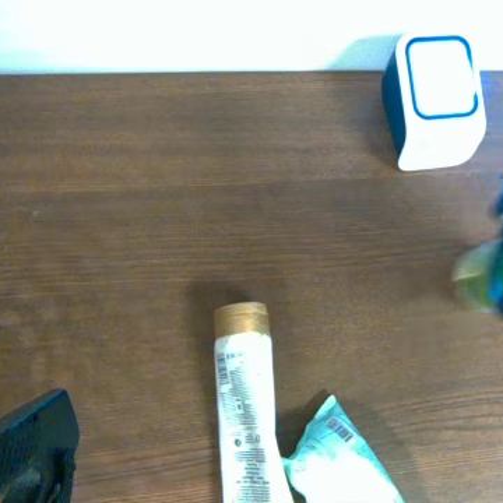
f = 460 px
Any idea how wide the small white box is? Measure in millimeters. 99 mm
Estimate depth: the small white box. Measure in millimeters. 457 mm
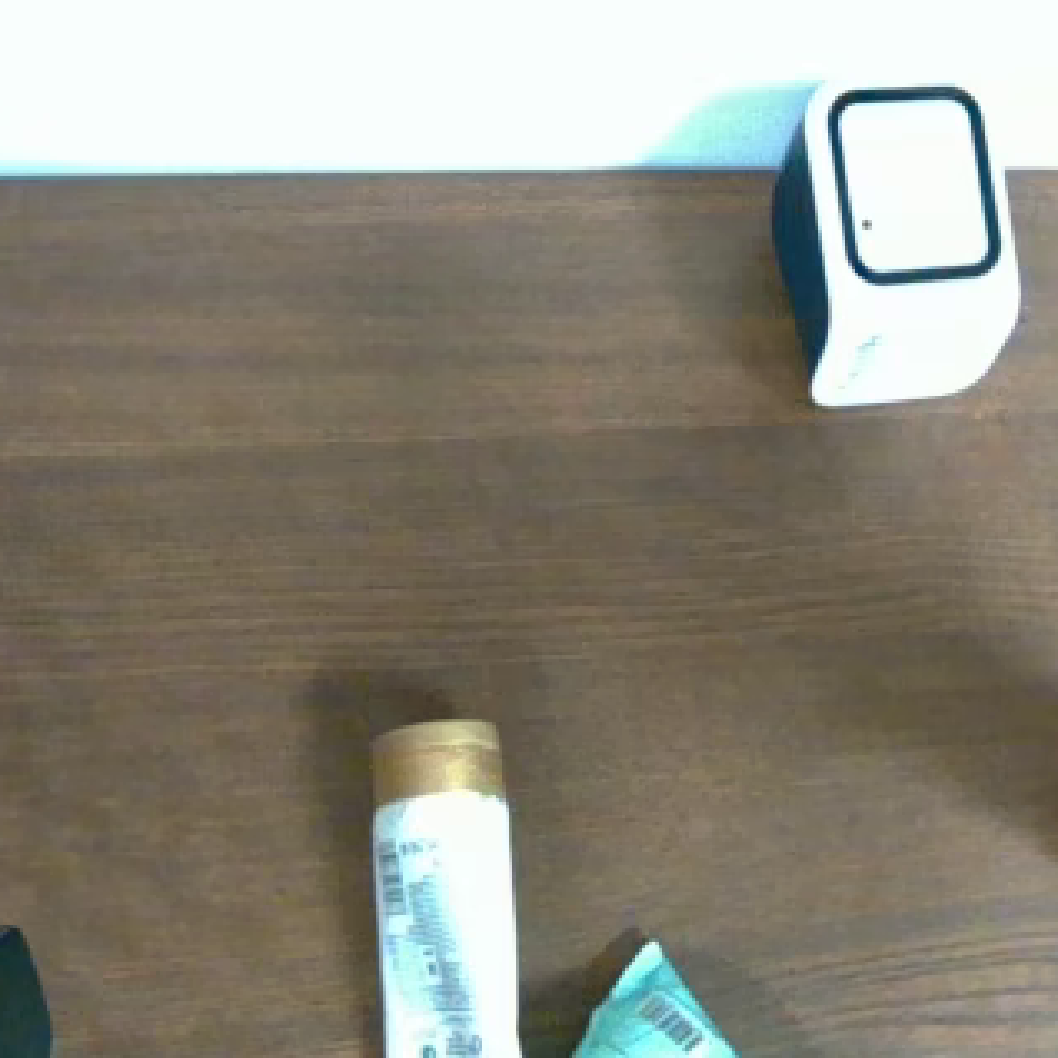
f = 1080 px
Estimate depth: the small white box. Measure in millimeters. 458 mm
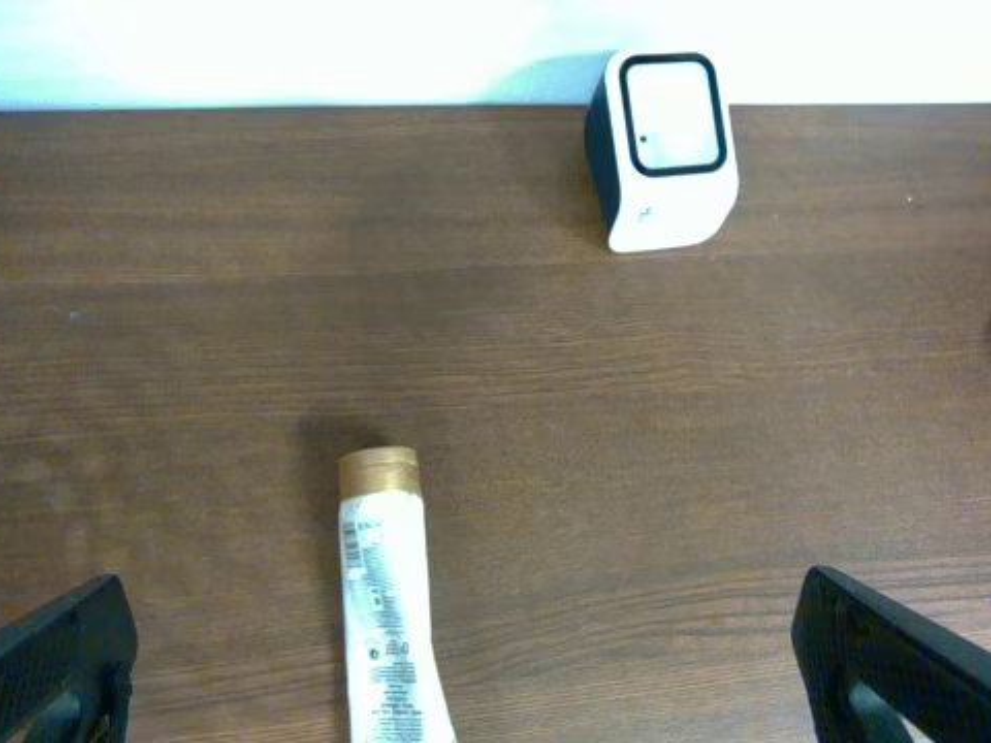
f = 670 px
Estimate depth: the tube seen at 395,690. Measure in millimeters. 348 mm
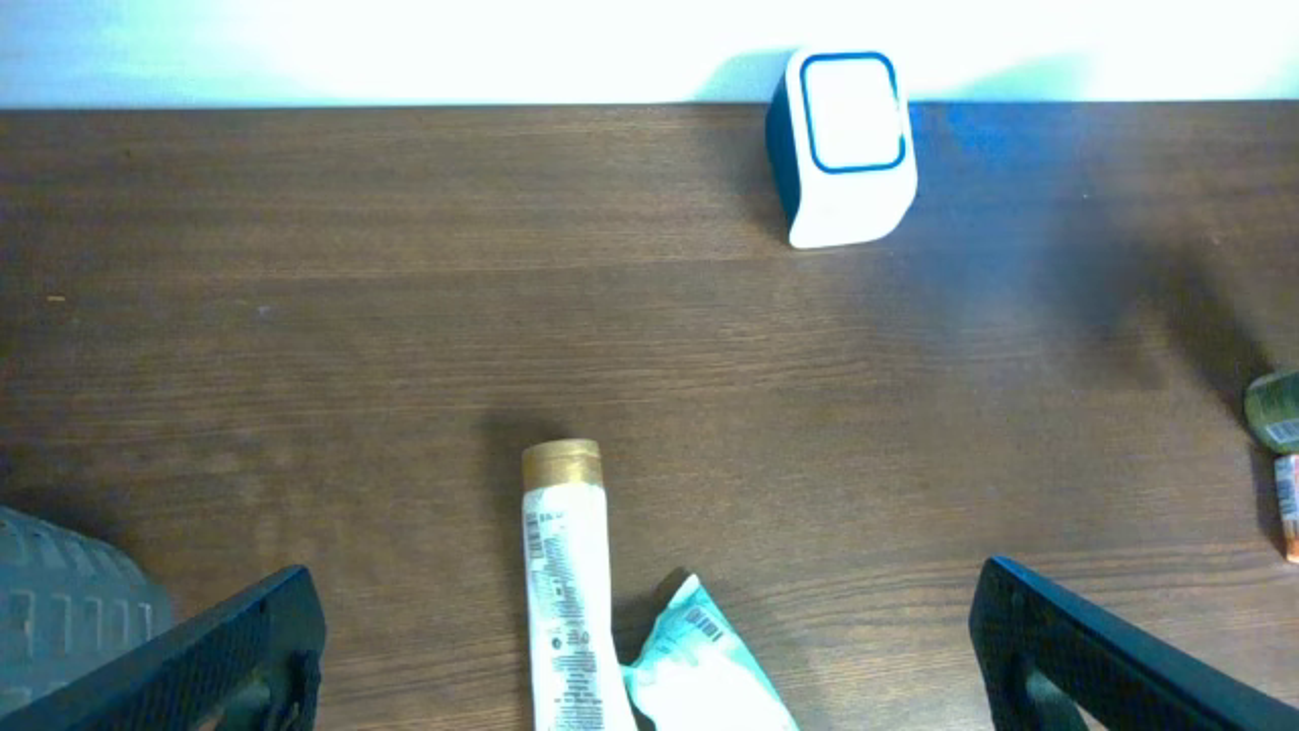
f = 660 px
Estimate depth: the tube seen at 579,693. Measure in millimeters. 347 mm
